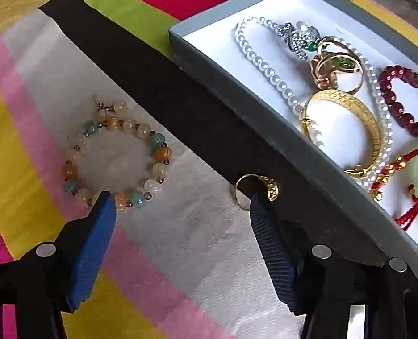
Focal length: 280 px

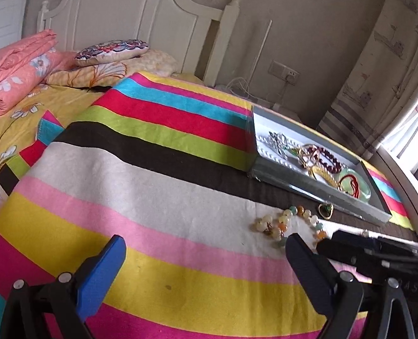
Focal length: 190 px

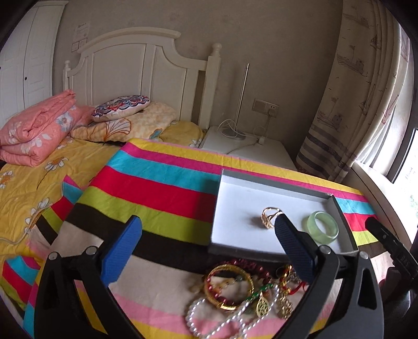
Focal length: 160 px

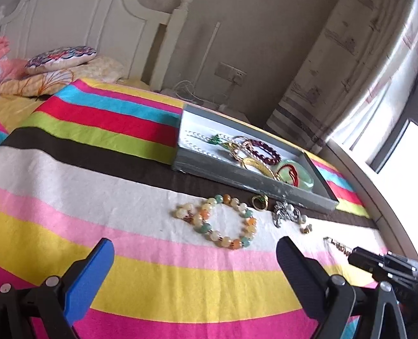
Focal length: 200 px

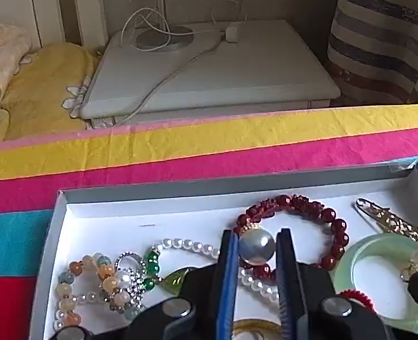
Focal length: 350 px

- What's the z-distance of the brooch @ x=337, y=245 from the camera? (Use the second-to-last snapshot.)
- 24.5 cm.
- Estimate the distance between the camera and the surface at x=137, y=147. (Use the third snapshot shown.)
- 39.3 cm.
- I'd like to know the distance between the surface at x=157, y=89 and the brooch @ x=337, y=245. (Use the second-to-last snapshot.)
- 108.2 cm.
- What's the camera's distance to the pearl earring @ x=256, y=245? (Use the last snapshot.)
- 12.3 cm.
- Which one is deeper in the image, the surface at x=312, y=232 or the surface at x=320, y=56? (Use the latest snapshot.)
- The surface at x=320, y=56.
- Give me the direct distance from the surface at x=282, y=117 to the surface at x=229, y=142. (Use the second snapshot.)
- 14.9 cm.
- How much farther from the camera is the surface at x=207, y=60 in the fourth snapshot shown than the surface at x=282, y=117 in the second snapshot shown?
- 64.9 cm.
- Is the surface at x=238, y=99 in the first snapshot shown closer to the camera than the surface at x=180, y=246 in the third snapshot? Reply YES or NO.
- YES.
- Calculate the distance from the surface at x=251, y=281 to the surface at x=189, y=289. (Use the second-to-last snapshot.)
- 5.9 cm.
